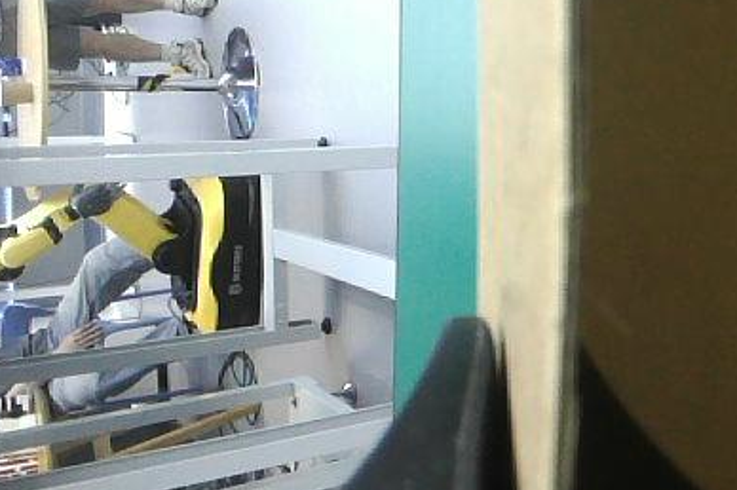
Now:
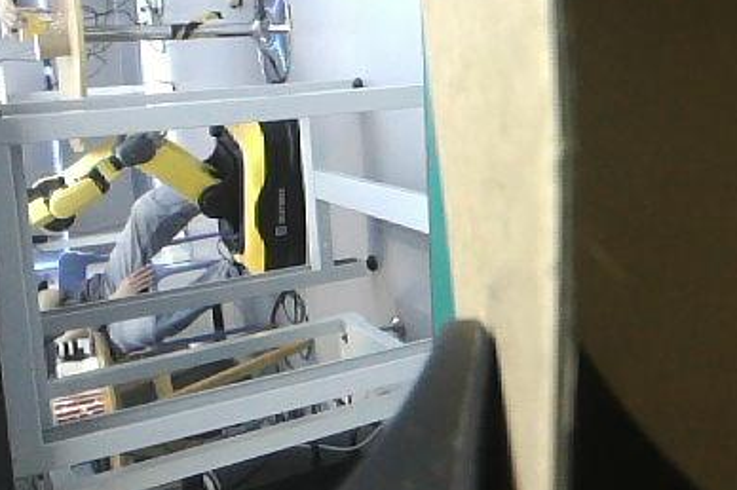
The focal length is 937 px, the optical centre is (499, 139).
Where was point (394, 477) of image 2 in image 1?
on the gripper
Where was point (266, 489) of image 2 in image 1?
out of view
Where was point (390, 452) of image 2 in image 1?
on the gripper
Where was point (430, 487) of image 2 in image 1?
on the gripper
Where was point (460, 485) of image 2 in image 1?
on the gripper
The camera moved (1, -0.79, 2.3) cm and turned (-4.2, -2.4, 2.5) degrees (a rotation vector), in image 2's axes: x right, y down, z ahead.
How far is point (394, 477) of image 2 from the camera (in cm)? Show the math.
Match in image 1: it moves with the camera, so can't triangulate
Depth ≈ 8.1 cm
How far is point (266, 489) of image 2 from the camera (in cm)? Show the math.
Match in image 1: out of view, so can't triangulate
Depth ≈ 306.1 cm
